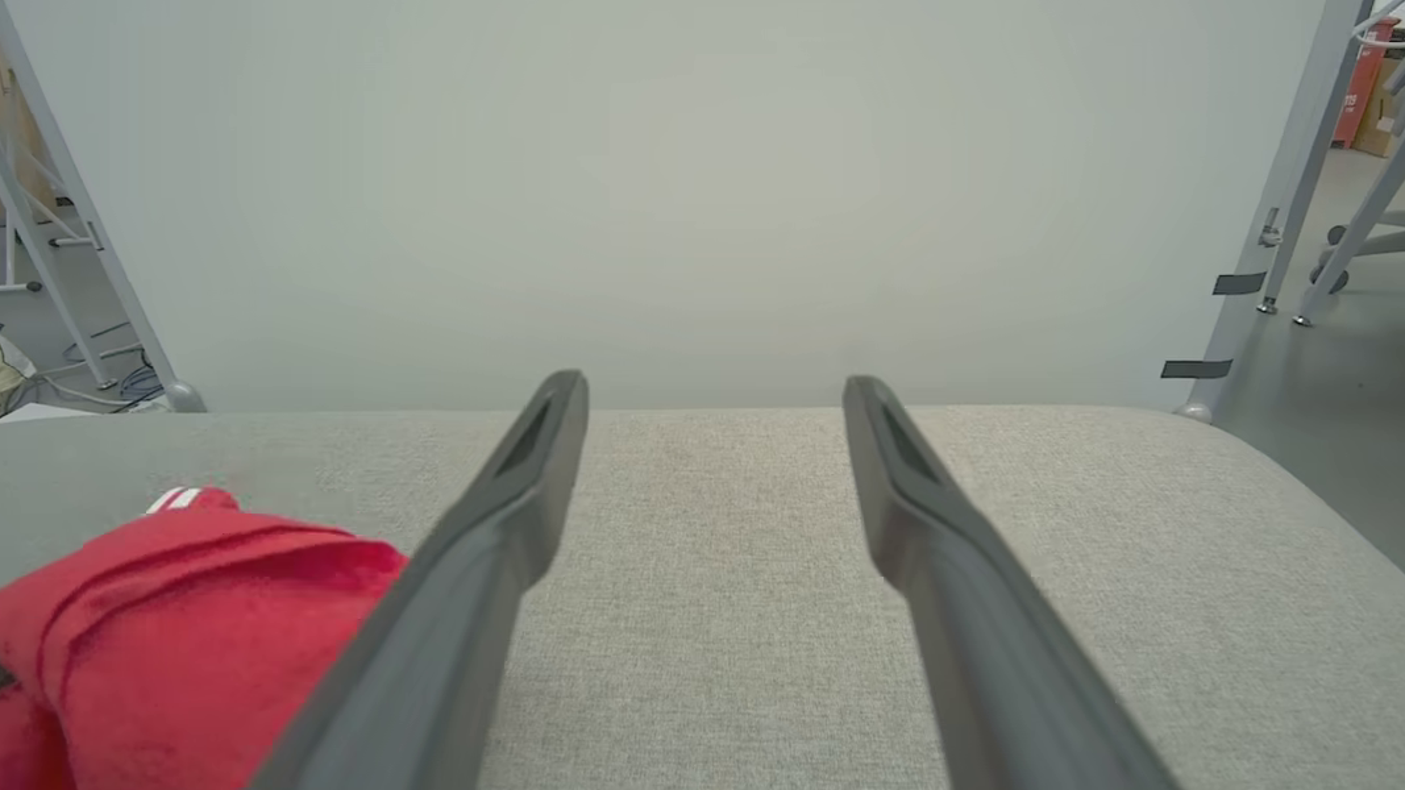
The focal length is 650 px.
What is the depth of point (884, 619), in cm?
30.2
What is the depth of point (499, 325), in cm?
69.8
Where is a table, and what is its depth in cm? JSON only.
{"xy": [707, 598], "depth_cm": 31.6}
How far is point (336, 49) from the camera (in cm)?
57.5
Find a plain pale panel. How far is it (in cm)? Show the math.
Position in the image: (694, 125)
Edge pixels: (66, 133), (1280, 133)
Size in the image = 1280 - 66 = 1214 px
True size ≈ 115.8 cm
Depth = focal length * true size / size in the image = 650 * 115.8 / 1214 = 62.0 cm
